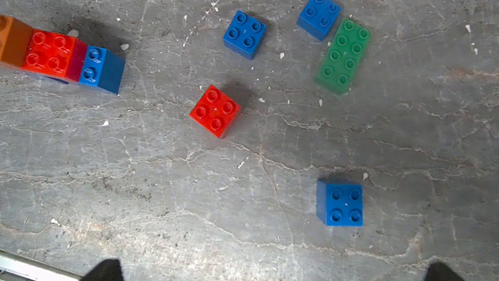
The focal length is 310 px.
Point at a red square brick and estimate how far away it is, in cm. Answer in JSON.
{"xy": [215, 111], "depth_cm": 26.4}
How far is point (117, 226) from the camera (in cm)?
28.2
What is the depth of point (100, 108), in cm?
29.6
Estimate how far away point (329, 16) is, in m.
0.302
